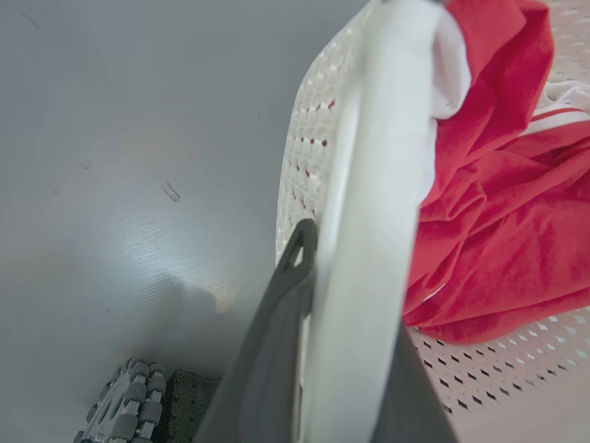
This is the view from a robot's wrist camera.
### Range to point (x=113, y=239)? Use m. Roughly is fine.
The depth at point (x=113, y=239) is 0.19 m.

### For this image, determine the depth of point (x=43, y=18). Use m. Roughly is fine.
The camera is separated from point (x=43, y=18) by 0.15 m.

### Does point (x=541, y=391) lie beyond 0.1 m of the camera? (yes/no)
yes

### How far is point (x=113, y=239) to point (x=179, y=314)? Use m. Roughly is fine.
Between point (x=113, y=239) and point (x=179, y=314), the distance is 0.07 m.

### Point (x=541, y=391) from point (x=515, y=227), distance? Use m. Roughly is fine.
Measured point to point, point (x=541, y=391) and point (x=515, y=227) are 0.11 m apart.

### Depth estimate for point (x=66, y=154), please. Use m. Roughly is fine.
Point (x=66, y=154) lies at roughly 0.17 m from the camera.

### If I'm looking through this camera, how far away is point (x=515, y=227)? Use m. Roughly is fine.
Point (x=515, y=227) has a depth from the camera of 0.18 m.

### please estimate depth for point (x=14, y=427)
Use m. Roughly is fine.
The distance from the camera to point (x=14, y=427) is 0.21 m.

